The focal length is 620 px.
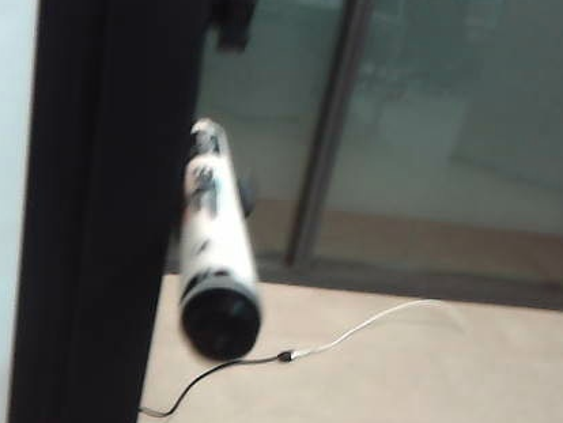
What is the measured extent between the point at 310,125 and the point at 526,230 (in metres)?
0.80

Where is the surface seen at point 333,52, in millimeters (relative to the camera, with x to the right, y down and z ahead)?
(141, -430, 1695)

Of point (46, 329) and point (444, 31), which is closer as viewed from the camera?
point (46, 329)

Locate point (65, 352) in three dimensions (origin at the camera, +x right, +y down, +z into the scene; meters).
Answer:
(-0.058, 0.038, 0.163)

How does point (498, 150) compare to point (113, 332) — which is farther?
point (498, 150)

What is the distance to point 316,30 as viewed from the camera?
5.469 ft

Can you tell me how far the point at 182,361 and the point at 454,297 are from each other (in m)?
0.98

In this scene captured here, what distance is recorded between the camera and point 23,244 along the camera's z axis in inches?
6.23

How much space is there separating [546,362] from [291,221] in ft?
2.85

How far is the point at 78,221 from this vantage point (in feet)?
0.49

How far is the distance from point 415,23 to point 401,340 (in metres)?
0.89

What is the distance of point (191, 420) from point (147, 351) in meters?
1.23

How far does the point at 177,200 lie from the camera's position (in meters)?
0.15

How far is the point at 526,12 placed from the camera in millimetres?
1722

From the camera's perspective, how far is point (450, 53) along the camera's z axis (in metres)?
1.74

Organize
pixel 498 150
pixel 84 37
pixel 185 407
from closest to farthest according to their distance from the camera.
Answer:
pixel 84 37, pixel 185 407, pixel 498 150

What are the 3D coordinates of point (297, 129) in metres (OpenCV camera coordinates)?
(0.044, -0.232, 1.770)

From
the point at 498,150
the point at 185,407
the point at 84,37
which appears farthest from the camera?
the point at 498,150

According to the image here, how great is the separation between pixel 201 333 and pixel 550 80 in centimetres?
191.2

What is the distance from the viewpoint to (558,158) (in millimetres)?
1920

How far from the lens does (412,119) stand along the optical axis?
1.80 m

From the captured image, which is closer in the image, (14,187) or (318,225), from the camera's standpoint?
(14,187)

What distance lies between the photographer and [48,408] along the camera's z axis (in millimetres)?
170
